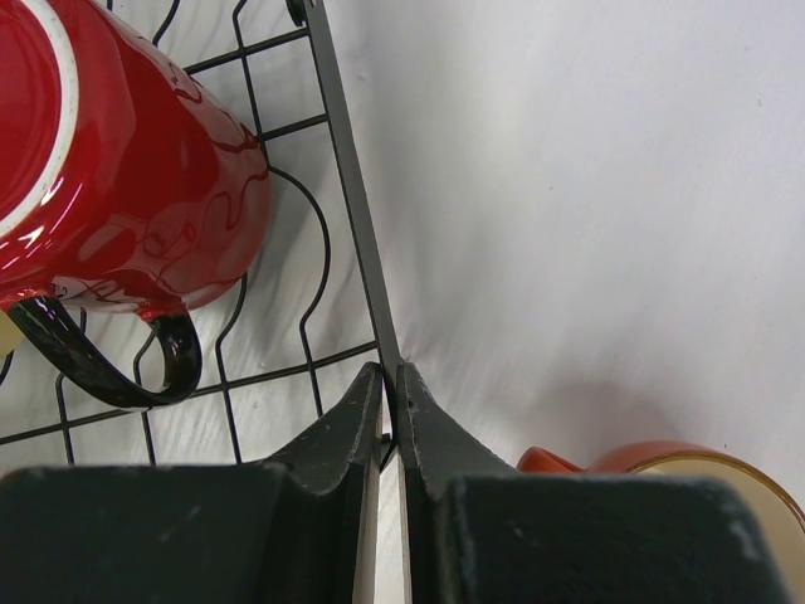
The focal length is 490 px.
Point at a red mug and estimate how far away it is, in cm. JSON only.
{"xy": [135, 188], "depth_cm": 11.8}
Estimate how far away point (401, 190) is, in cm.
20.6
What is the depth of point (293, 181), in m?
0.211
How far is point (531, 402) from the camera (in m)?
0.196
